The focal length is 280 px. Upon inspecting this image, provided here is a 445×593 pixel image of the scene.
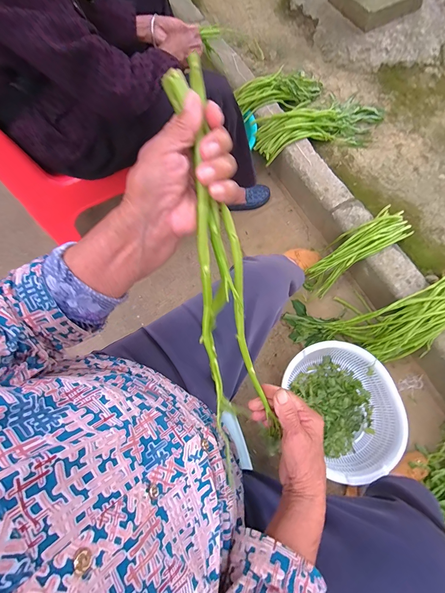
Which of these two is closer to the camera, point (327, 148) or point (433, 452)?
point (433, 452)

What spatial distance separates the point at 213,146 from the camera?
0.231 m

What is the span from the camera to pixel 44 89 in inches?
21.53

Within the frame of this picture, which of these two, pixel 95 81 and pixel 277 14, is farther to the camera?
pixel 277 14

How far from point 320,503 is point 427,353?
603mm

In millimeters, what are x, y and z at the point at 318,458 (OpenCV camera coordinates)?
(108, 182, 317)

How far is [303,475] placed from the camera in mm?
309

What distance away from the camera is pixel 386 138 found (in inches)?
38.60

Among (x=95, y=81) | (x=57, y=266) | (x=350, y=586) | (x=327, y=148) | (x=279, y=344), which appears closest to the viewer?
(x=57, y=266)

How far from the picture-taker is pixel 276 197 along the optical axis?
1.031 metres

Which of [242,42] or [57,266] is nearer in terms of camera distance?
[57,266]

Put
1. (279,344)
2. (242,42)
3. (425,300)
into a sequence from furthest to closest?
(242,42) → (279,344) → (425,300)

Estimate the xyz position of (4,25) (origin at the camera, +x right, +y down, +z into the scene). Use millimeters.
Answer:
(-335, -417, 434)

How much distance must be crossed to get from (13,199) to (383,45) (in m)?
1.711

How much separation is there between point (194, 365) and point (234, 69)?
3.724ft

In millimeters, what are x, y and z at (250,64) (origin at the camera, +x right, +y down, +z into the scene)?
(113, -955, 1160)

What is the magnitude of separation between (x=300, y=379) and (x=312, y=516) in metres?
0.539

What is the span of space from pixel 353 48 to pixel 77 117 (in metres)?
1.120

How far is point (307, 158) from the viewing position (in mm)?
906

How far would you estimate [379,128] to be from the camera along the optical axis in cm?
99.5

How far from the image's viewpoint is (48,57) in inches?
18.72

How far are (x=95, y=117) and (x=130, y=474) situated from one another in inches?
25.08

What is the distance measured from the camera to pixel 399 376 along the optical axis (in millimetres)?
807
